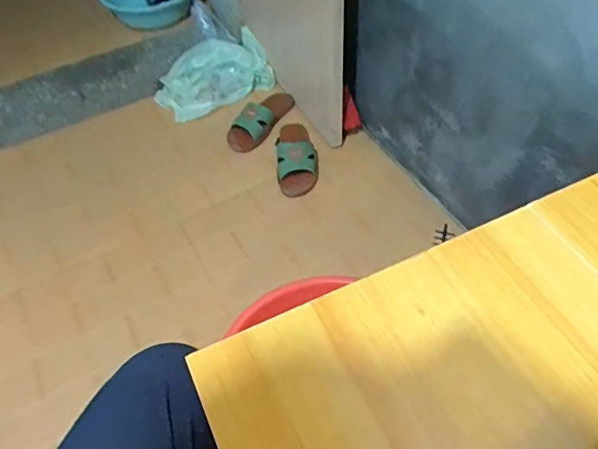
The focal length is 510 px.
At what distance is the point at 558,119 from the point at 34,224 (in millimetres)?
1007

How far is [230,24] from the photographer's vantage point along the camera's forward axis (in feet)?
4.85

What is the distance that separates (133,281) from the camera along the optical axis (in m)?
1.04

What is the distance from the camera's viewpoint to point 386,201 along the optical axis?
1.07 meters

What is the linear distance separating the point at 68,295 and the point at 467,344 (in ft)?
2.87

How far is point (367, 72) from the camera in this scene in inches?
43.84

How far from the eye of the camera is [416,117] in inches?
40.60

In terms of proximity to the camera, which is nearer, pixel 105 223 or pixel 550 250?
pixel 550 250

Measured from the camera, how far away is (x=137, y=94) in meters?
1.50

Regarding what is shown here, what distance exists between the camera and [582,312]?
1.174ft

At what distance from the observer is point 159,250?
1.05m

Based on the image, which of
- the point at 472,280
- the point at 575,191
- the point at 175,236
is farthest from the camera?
the point at 175,236

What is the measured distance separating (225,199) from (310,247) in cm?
23.8

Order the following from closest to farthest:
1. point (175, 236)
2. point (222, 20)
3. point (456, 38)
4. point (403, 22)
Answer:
point (456, 38)
point (403, 22)
point (175, 236)
point (222, 20)

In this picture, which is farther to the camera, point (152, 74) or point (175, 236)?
point (152, 74)

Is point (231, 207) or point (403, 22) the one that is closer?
point (403, 22)

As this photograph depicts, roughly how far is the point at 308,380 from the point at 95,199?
918 millimetres

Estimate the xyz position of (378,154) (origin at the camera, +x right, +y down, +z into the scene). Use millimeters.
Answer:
(183, -162, 1171)

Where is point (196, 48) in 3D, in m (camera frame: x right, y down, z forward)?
(-0.272, -0.468, 1.357)

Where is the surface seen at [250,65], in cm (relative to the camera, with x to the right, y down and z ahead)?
(-12.5, -40.8, 130.5)

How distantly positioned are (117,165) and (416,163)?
2.218ft

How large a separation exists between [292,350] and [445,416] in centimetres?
10.6

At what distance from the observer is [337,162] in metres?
1.15
